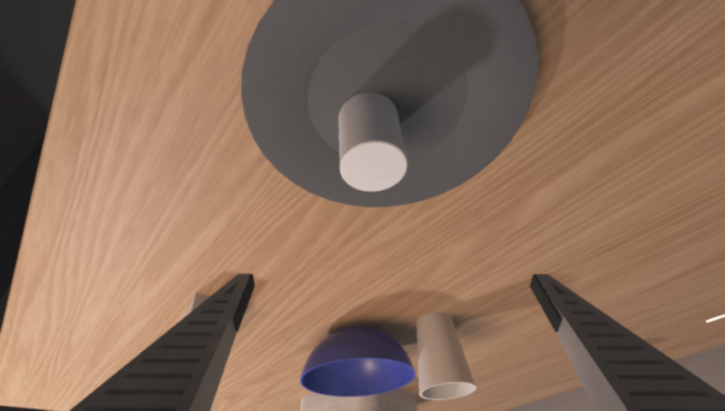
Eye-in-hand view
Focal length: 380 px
farther from camera: pixel (x=533, y=110) or the plate located at (x=404, y=58)? Answer in a sentence.
Of pixel (x=533, y=110) and the plate located at (x=404, y=58), the more distant from the viewpoint is pixel (x=533, y=110).
Camera-to-bowl located at (x=359, y=370) range? Answer in a sentence.
The estimated depth of the bowl located at (x=359, y=370) from the camera is 615 millimetres.
What's farther from the viewpoint: pixel (x=527, y=398) or the hex key located at (x=715, y=318)? Answer in a sentence.
Out of pixel (x=527, y=398) and the hex key located at (x=715, y=318), the one further from the camera is pixel (x=527, y=398).
How far away from the viewer does pixel (x=237, y=271) sit? Answer in a sentence.
The depth of pixel (x=237, y=271) is 434 millimetres.
what depth is the cylinder located at (x=371, y=143) at
Answer in a sentence.
The distance from the camera to the cylinder located at (x=371, y=143) comes out to 231 millimetres.
